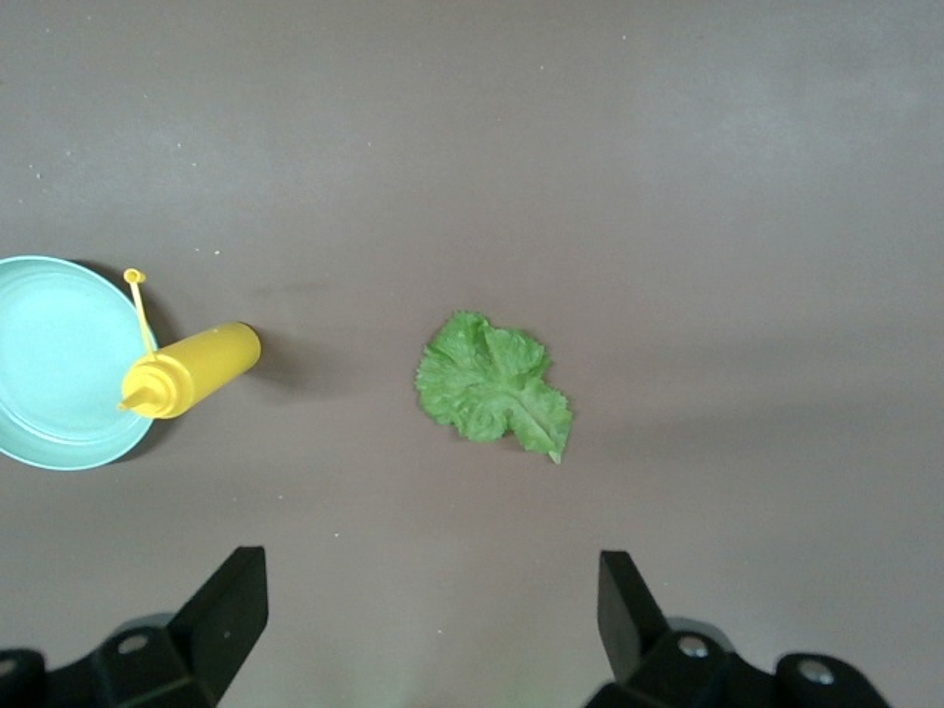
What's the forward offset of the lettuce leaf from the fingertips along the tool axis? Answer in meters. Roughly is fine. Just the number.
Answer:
0.36
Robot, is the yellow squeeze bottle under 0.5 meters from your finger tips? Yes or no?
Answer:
Yes.
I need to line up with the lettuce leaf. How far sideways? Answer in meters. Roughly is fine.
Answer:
0.02 right
